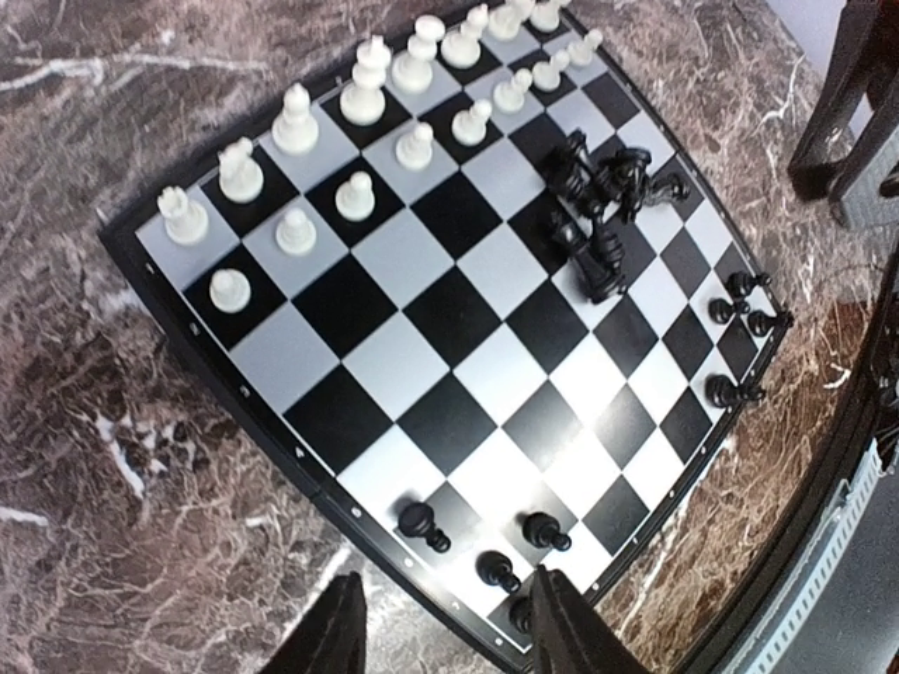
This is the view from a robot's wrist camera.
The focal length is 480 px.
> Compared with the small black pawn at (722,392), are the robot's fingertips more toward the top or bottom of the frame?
The robot's fingertips are closer to the bottom edge than the small black pawn at (722,392).
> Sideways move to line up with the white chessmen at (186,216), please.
Just about 3.9 inches left.
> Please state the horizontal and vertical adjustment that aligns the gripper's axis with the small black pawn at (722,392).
The gripper should go 5.9 inches right and 1.3 inches down.
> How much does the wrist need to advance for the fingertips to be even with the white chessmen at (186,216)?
4.1 inches.
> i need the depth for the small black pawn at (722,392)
Somewhere near 9.0 inches.
